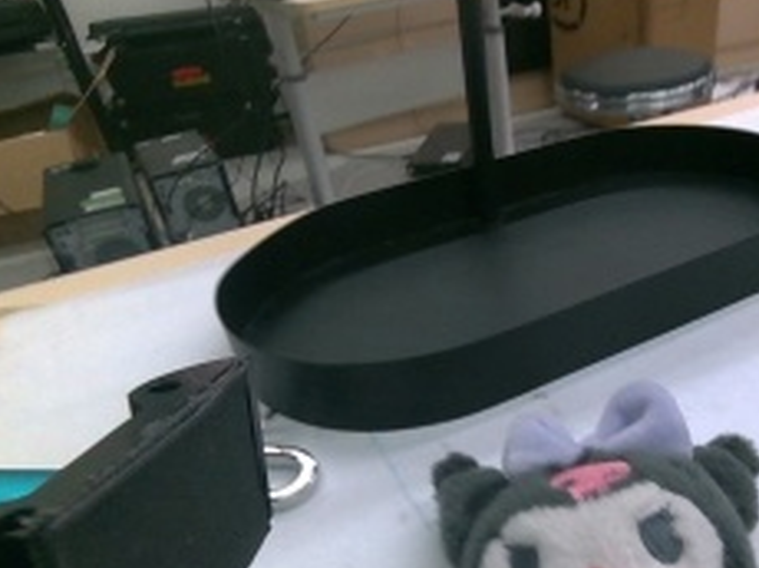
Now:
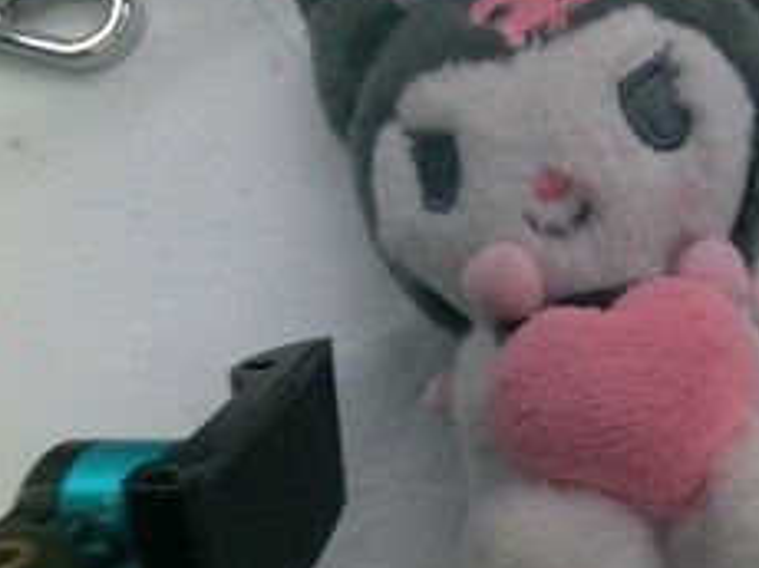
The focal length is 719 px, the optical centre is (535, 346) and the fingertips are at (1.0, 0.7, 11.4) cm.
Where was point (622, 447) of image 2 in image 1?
out of view
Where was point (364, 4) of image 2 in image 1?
[480, 479]
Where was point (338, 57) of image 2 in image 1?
[459, 508]
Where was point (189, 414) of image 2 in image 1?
out of view
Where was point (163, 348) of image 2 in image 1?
out of view
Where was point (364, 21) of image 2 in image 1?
[478, 488]
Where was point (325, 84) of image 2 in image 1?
[445, 525]
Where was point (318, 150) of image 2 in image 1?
out of view
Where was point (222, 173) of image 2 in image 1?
out of view
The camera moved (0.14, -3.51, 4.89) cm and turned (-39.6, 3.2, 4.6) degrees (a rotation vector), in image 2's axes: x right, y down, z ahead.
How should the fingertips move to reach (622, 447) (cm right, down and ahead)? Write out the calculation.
Same point in image 1: out of view, so can't triangulate
Depth ≈ 7.5 cm
Right of the camera = (x - centre x) × depth / focal length = (622 - 535) × 7.5 / 719 = 0.9 cm
Down from the camera = (y - centre y) × depth / focal length = (447 - 346) × 7.5 / 719 = 1.1 cm
Offset = (right, down, depth) - fingertips = (0.9, 1.1, 7.5) - (1.0, 0.7, 11.4) = (-0.1, 0.4, -3.9) cm
If I closed now, would that point be between the fingertips? maybe
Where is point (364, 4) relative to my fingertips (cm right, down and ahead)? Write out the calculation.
Same point in image 1: (480, 479)
Lens distortion: small
Without the rotation = (480, 479) rotated by (39.6, -3.2, -4.6) degrees = (418, -48)
Disparity in x = 418 - 364 = 54 px
Pixels from centre = 418 - 535 = -117 px
Depth = (focal length × move right - pixels from centre × move ahead) / disparity = (719 × 0.14 - (-117) × 4.89) / 54 = (100.66 - (-572.13)) / 54 = 672.79 / 54 = 12.5 cm
Right of the camera = (x - centre x) × depth / focal length = (364 - 535) × 12.5 / 719 = -3.0 cm
Down from the camera = (y - centre y) × depth / focal length = (4 - 346) × 12.5 / 719 = -5.9 cm
Offset = (right, down, depth) - fingertips = (-3.0, -5.9, 12.5) - (1.0, 0.7, 11.4) = (-4.0, -6.6, 1.1) cm
If I closed now, would that point be between the fingertips? no
